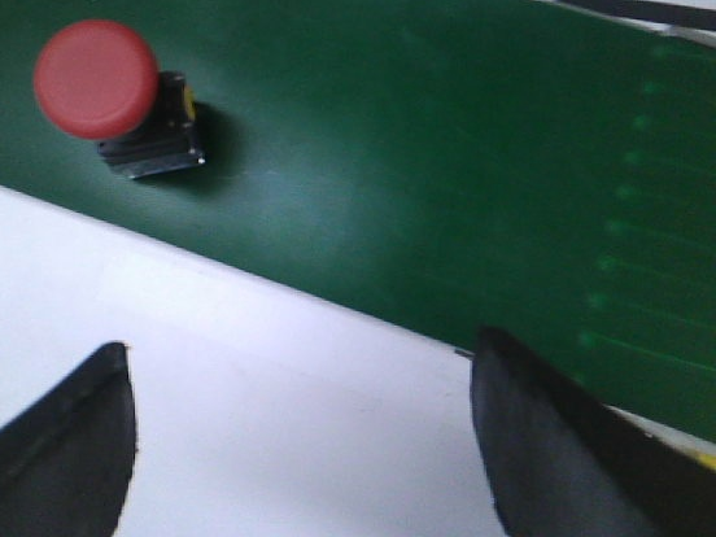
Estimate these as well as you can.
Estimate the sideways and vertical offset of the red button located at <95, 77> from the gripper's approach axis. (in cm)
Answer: left by 6.5cm, up by 4.0cm
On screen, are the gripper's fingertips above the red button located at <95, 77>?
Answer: no
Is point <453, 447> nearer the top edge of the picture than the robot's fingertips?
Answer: no
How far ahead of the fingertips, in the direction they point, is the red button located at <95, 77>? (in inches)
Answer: 3.9in
